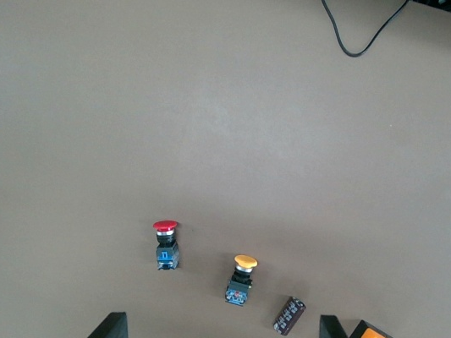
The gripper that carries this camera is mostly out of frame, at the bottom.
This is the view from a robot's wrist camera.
How far to the side of the end effector does the yellow-orange-capped button @ (247, 262) lie? I need it in cm.
right: 1.3 cm
Robot, how far forward along the gripper's axis is the yellow-orange-capped button @ (247, 262) from your fingertips? I need it in cm.
about 37.2 cm
How much farther forward along the tool axis is the red button @ (164, 226) than the fingertips? I need it in cm.
about 37.2 cm
Operator question: is the red button @ (164, 226) to the gripper's left in this view?
yes
